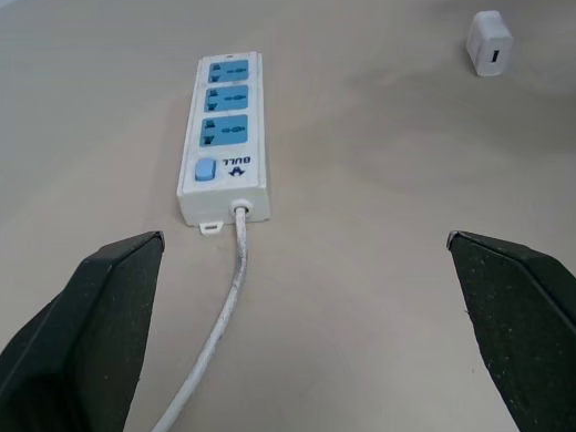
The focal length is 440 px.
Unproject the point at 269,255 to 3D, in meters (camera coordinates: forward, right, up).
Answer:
(0.285, -0.012, -0.026)

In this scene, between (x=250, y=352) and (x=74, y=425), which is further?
(x=250, y=352)

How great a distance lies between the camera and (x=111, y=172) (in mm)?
346

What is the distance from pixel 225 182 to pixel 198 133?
0.055 m

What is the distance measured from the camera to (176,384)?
0.229m

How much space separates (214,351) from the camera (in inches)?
9.56

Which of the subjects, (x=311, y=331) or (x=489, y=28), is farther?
(x=489, y=28)

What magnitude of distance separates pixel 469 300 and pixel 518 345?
0.021 meters

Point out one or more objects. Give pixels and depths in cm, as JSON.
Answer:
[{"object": "strip", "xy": [223, 137], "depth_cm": 30.2}]

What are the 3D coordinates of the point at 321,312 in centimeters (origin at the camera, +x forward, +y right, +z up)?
(25.5, 1.9, -5.6)

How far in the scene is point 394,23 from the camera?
18.58 inches

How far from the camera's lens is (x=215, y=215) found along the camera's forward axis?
11.43 inches

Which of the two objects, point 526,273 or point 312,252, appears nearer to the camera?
point 526,273

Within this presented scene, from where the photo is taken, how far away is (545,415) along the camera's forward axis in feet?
0.235

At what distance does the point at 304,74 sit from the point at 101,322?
387 millimetres

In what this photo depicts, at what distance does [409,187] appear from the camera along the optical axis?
0.316 m

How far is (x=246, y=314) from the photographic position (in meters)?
0.258

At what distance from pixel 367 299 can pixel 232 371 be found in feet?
0.287
